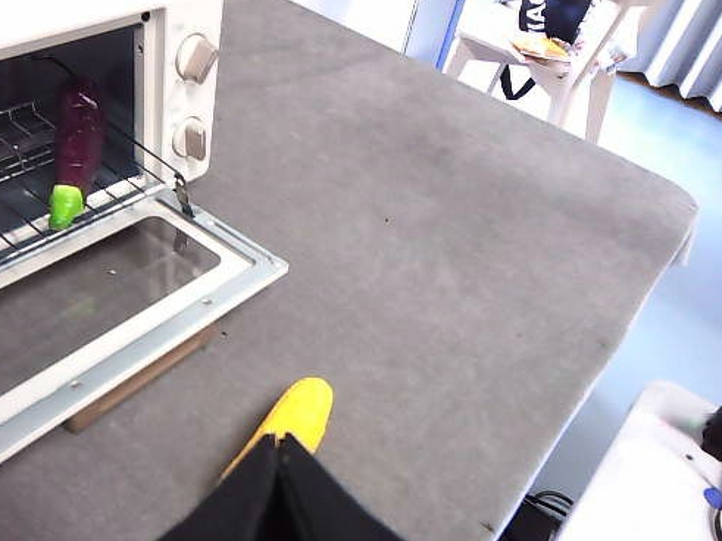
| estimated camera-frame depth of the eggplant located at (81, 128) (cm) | 54.6 |
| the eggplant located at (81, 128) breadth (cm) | 3.4 |
